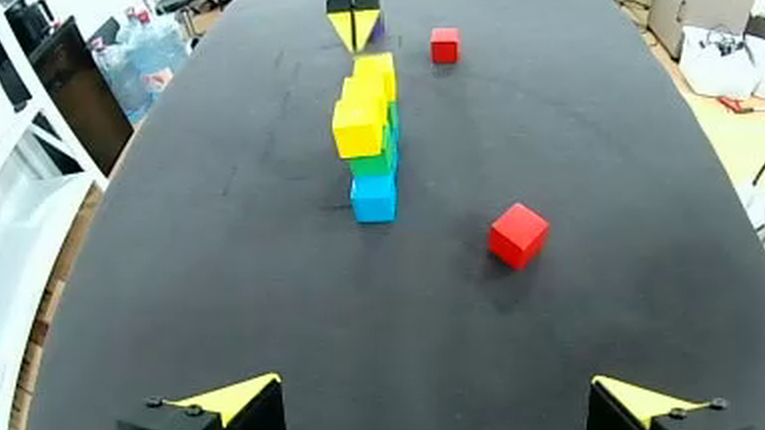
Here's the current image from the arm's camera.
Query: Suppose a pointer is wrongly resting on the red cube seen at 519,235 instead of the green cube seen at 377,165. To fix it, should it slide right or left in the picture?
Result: Left.
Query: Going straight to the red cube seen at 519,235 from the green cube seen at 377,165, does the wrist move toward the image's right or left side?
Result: Right.
